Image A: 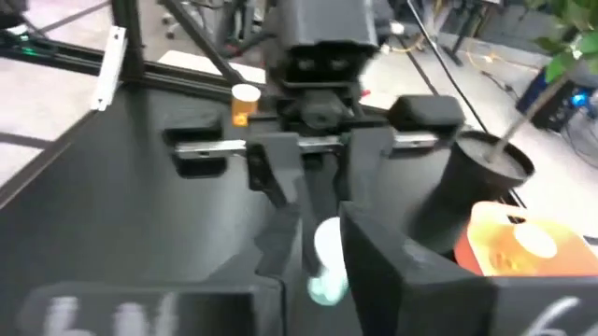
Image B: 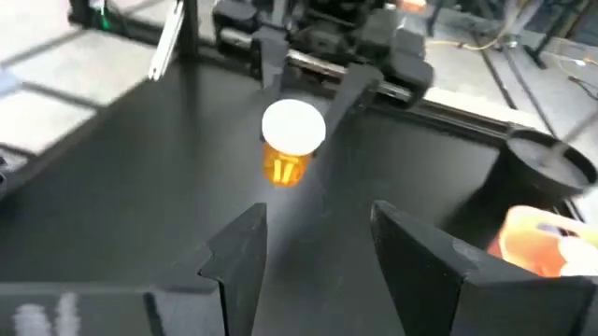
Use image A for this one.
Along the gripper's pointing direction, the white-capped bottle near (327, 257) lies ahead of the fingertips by 21mm.
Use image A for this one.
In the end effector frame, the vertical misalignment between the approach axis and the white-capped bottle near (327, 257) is 34mm down.
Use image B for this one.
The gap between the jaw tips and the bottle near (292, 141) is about 110mm.
